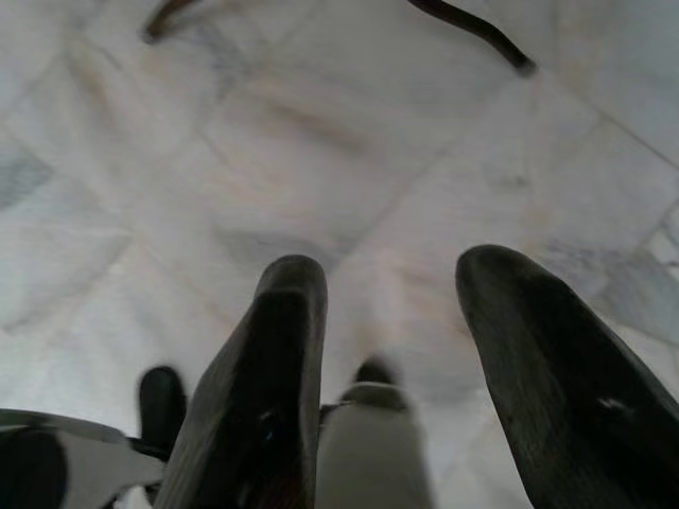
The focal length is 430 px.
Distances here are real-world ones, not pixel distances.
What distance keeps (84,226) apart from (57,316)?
15.0 centimetres

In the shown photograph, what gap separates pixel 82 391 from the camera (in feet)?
2.183

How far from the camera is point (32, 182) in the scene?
2.315 feet

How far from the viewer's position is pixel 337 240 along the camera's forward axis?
670 millimetres

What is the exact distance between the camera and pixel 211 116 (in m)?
0.703

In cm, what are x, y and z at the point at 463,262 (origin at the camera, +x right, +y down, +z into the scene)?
(3.0, 0.2, 10.7)

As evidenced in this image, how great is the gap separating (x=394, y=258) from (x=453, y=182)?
153mm

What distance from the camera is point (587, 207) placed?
666mm

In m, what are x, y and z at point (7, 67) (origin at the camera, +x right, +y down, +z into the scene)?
(-0.610, -0.339, 0.771)

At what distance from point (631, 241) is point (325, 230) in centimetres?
47.5

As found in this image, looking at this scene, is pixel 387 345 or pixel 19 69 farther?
pixel 19 69

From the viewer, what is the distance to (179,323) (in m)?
0.667

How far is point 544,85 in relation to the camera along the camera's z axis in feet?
2.265

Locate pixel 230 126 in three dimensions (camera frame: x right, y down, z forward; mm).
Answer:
(-184, -208, 699)

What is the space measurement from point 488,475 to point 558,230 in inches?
15.10

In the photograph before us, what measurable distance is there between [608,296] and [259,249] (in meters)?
0.542

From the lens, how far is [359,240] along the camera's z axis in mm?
669

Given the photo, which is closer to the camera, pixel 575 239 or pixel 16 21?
pixel 575 239

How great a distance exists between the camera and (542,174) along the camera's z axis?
673 mm

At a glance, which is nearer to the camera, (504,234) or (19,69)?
(504,234)

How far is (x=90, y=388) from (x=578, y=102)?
0.902m
